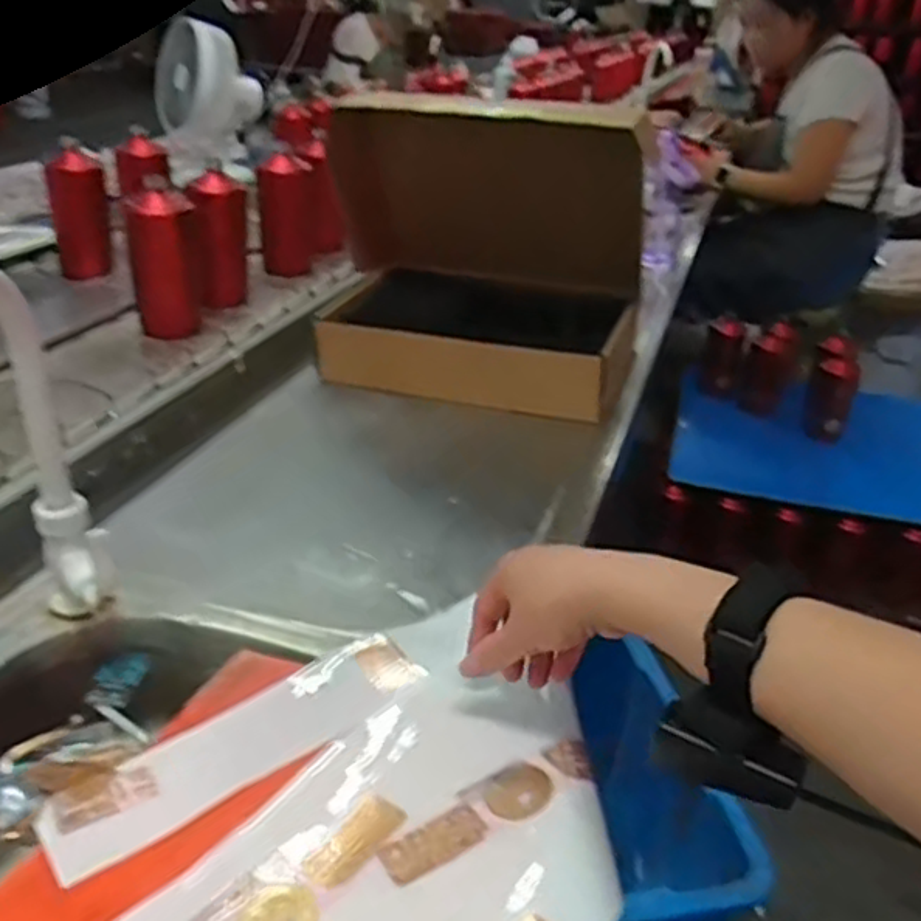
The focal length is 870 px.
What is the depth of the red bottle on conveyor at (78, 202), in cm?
127.5
